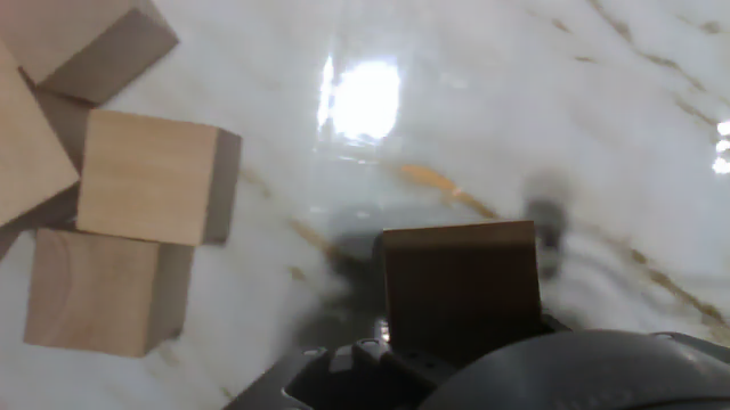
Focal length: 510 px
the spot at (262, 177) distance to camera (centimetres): 31.0
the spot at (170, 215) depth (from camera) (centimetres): 25.2
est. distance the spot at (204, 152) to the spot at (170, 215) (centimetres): 3.5
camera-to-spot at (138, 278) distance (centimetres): 25.2
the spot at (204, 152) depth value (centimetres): 25.1
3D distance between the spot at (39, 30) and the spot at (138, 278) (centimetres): 12.5
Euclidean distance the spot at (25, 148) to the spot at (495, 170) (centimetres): 25.3
